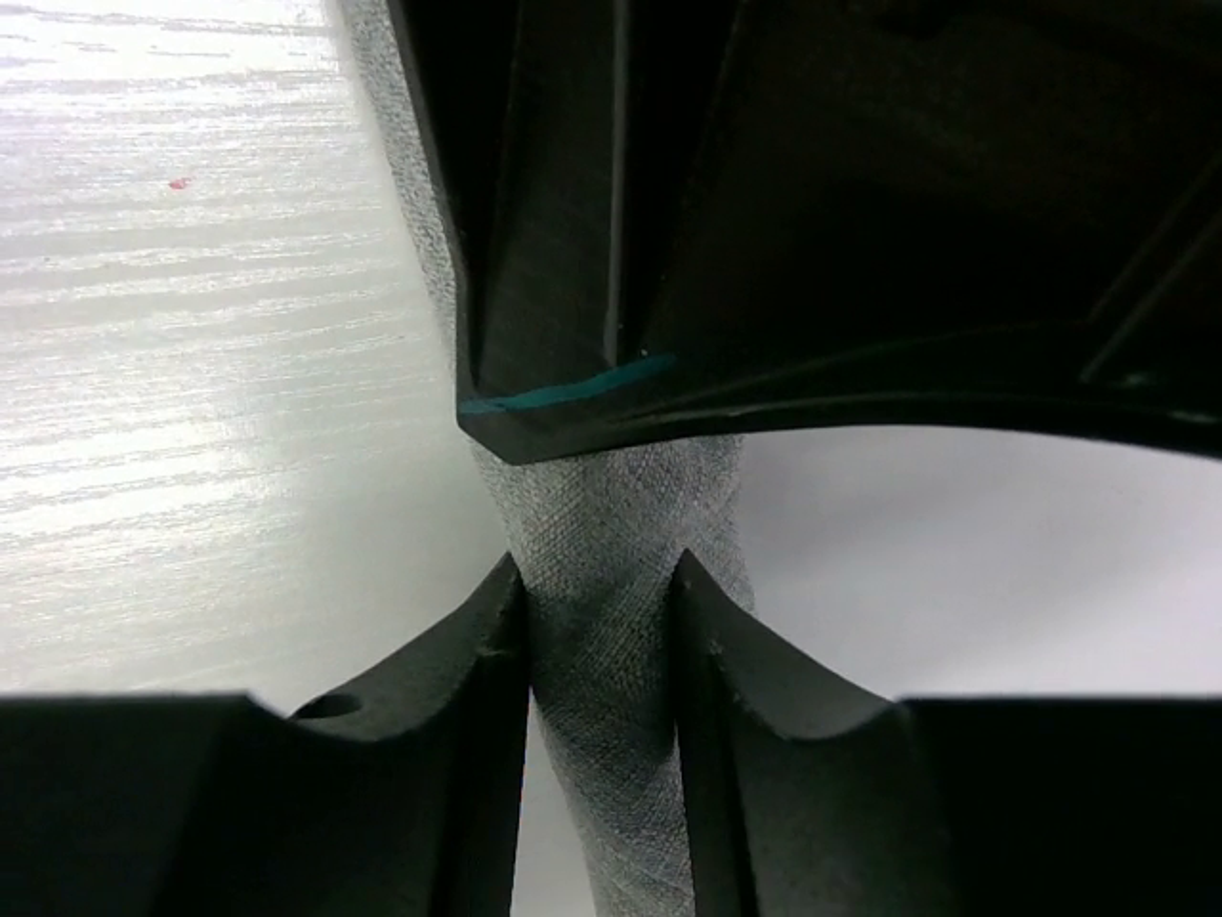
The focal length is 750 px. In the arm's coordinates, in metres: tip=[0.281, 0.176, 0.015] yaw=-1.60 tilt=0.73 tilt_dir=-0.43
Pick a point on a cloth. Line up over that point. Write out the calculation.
Cloth: pixel (600, 526)
Where the gripper would land: (597, 564)
Gap right in the picture ≈ -0.010 m
Gap up in the picture ≈ 0.018 m
Picture right, in the arm's axes = (cos(yaw), sin(yaw)) = (cos(-1.60), sin(-1.60)) = (-0.029, -1.000)
Picture up, in the arm's axes = (-sin(yaw), cos(yaw)) = (1.000, -0.029)
Move = gap right × picture right + gap up × picture up = -0.010 × (-0.029, -1.000) + 0.018 × (1.000, -0.029) = (0.018, 0.009) m
Goal = tip + move = (0.281, 0.176) + (0.018, 0.009) = (0.299, 0.185) m
Length of the move = √(0.018² + 0.009²) = 0.02012 m
Lined up before the move (within 0.02 m)? 0.02012 ≥ 0.02, so no
